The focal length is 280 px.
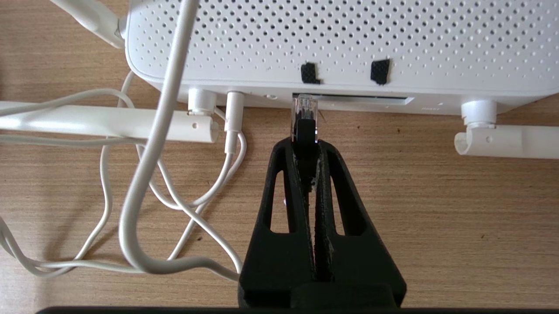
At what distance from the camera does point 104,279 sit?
15.4 cm

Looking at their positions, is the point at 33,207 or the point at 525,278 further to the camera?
the point at 33,207

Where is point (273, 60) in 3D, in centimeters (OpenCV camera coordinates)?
(-0.3, -4.2, 11.8)

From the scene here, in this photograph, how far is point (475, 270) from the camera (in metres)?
0.142

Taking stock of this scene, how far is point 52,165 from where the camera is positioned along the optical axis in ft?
0.537

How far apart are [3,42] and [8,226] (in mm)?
113

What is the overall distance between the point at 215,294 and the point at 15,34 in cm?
20.1

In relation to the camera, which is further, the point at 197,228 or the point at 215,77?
the point at 197,228

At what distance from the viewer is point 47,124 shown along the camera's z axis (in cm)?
14.2

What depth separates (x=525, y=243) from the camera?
14.1 cm

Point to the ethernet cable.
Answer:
[304,126]

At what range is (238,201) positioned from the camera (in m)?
0.154

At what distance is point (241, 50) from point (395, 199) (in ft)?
0.346

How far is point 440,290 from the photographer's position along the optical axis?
14.2cm

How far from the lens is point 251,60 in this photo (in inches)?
4.69

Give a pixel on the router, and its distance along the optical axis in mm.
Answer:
(349, 44), 116 mm

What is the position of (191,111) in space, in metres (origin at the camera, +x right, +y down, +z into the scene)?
(-0.042, -0.023, 0.132)

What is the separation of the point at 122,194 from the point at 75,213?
30 millimetres

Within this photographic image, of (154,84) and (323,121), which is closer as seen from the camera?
(154,84)
